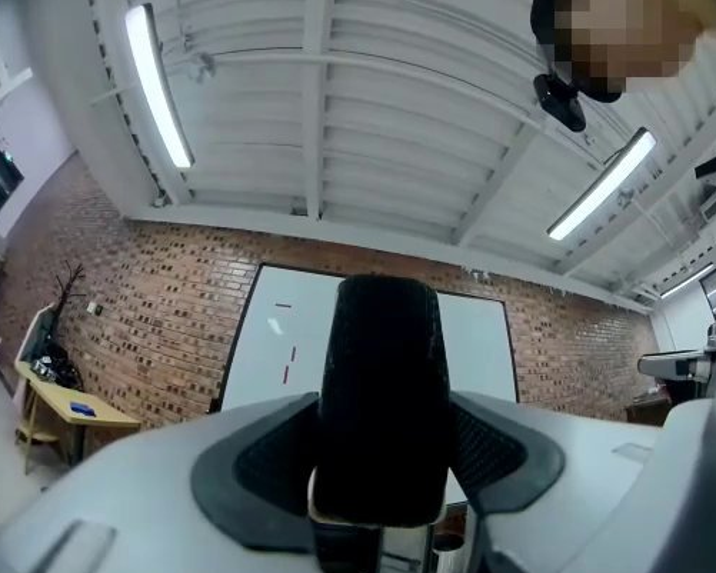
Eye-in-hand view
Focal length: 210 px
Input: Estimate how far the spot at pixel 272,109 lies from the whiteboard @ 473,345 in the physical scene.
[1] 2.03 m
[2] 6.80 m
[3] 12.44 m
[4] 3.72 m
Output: 1
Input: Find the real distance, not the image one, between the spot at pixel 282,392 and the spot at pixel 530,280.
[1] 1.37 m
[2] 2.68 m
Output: 2
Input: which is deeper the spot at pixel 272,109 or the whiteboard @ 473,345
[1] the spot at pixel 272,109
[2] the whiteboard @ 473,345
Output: 1
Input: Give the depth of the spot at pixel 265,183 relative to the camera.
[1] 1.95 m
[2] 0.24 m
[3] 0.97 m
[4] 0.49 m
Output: 1
